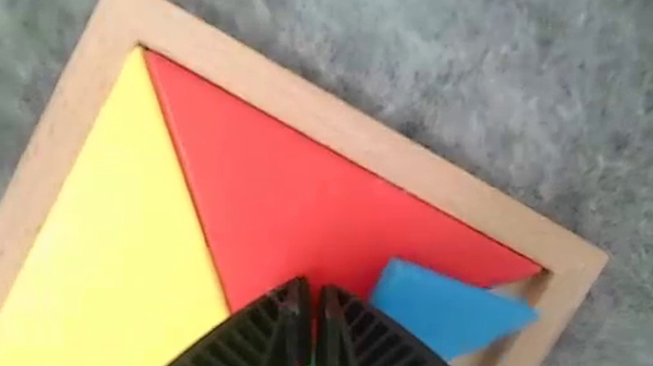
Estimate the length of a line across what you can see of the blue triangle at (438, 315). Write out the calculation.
Real span ≈ 3.2 cm
Edges: (373, 292), (500, 337)
Span in pixels = sqrt((500 - 373)^2 + (337 - 292)^2) = 135 px
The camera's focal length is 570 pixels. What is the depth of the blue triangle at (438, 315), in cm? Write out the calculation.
Depth = focal length * real span / span in pixels = 570 * 3.2 / 135 = 13.5 cm
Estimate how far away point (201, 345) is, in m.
0.101
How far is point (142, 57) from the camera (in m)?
0.119
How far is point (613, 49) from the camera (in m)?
0.135
